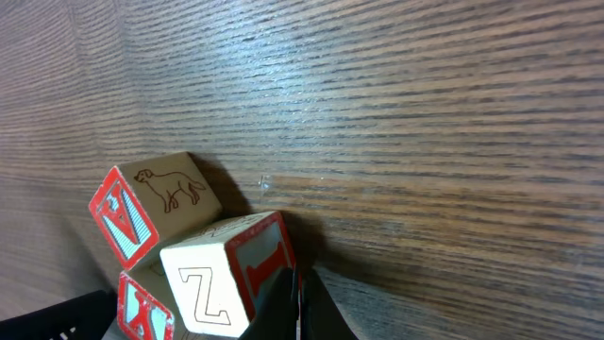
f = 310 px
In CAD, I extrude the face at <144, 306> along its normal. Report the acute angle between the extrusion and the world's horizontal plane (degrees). 89
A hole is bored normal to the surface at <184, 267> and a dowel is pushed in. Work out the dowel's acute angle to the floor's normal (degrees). 1
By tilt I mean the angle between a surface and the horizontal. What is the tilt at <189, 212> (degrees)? 89
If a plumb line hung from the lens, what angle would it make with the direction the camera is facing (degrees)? 31
